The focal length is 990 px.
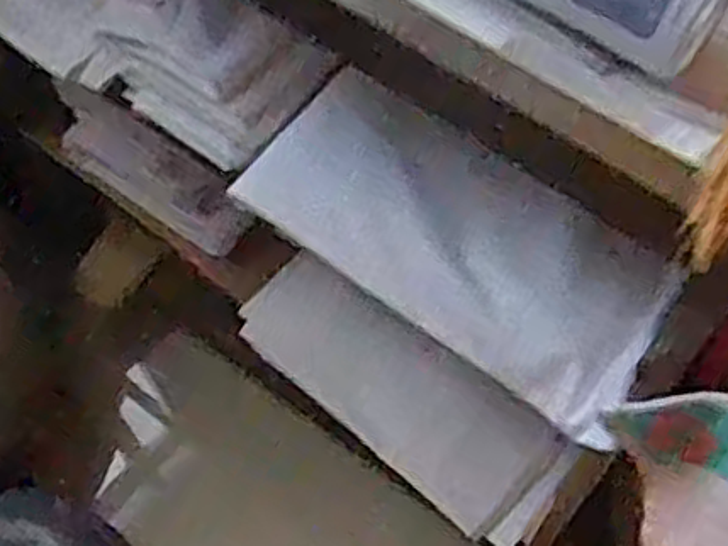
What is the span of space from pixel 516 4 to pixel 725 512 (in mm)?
316

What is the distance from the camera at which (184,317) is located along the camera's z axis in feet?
4.42

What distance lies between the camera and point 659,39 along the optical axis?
531mm

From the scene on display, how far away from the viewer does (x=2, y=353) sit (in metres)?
1.24

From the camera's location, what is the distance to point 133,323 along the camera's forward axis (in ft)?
4.32

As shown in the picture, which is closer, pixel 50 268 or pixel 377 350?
pixel 377 350

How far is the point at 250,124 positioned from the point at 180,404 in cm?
64.5

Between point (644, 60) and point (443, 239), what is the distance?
21.2cm

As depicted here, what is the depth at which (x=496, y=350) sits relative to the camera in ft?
2.26

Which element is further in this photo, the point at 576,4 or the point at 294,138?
the point at 294,138

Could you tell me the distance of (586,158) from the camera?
19.42 inches

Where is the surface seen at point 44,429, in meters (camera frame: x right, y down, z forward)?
(-0.404, 0.199, 1.254)

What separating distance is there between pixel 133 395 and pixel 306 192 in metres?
0.66

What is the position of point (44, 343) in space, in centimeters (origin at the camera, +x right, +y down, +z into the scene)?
(-41.0, 9.0, 127.2)

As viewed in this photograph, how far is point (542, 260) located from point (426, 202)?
9.4 cm

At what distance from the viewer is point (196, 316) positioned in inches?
53.10

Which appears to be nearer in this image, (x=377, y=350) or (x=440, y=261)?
(x=440, y=261)

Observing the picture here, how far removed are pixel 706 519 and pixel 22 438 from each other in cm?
90.8

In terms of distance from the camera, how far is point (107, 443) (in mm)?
1283

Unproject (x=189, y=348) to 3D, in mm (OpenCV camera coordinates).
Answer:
(-237, 102, 1344)

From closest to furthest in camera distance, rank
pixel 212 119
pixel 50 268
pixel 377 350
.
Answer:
pixel 212 119 → pixel 377 350 → pixel 50 268

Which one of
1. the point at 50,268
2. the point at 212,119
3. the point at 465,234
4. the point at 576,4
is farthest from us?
the point at 50,268

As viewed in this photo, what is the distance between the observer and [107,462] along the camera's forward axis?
1280 mm
